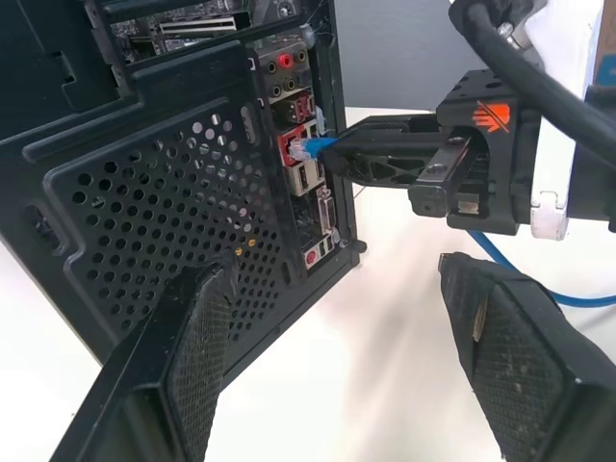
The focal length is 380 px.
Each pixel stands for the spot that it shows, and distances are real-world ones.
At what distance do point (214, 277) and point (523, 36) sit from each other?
4.30 inches

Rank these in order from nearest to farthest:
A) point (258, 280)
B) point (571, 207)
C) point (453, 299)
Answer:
point (453, 299) < point (571, 207) < point (258, 280)

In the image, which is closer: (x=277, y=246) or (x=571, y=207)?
(x=571, y=207)

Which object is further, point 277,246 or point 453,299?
point 277,246

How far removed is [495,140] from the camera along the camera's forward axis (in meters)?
0.131

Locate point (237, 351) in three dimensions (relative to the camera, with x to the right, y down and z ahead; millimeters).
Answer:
(-44, 74, 236)

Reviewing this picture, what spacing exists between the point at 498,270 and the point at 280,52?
0.161 m

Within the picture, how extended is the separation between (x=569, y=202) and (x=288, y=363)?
182mm

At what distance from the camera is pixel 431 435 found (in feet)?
0.635

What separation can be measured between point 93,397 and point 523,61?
0.107 metres

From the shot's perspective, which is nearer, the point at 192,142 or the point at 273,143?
the point at 192,142

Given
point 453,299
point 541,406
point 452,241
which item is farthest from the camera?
point 452,241

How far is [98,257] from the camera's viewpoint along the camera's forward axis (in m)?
0.156

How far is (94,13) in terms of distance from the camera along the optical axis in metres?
0.127

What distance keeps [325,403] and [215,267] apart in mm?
161

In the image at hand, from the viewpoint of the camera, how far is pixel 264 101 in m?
0.196

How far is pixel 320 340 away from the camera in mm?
257

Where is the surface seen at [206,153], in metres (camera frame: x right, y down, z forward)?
(-0.048, -0.038, 0.179)

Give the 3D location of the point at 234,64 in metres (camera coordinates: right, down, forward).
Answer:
(-0.034, -0.079, 0.175)

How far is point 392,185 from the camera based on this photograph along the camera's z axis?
0.176m

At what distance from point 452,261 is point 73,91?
137mm

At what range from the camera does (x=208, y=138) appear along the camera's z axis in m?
0.177

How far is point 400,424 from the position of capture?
0.201 meters
